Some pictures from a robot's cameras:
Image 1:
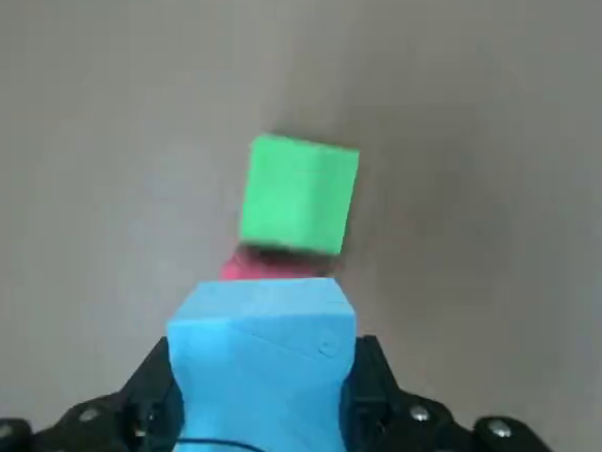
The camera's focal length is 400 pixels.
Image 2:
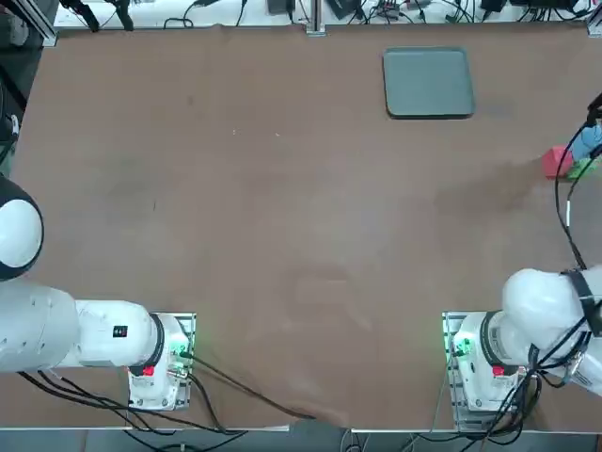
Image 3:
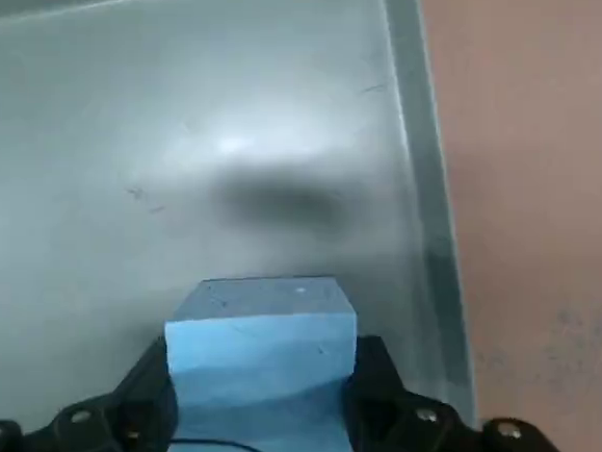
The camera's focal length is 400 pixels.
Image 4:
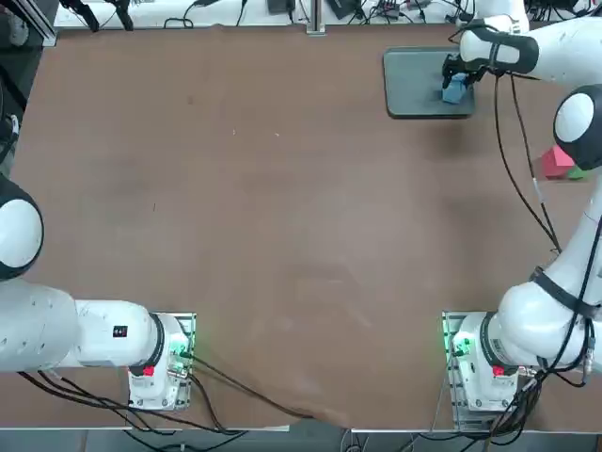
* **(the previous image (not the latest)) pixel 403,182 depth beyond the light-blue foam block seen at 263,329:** 0.065 m
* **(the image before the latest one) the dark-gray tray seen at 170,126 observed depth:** 0.180 m
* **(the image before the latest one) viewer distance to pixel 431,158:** 0.181 m
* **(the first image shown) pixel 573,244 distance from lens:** 0.309 m
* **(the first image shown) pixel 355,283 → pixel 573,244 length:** 0.172 m
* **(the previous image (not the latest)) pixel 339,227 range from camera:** 0.187 m
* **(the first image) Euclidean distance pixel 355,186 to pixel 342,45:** 0.099 m
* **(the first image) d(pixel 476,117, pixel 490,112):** 0.011 m
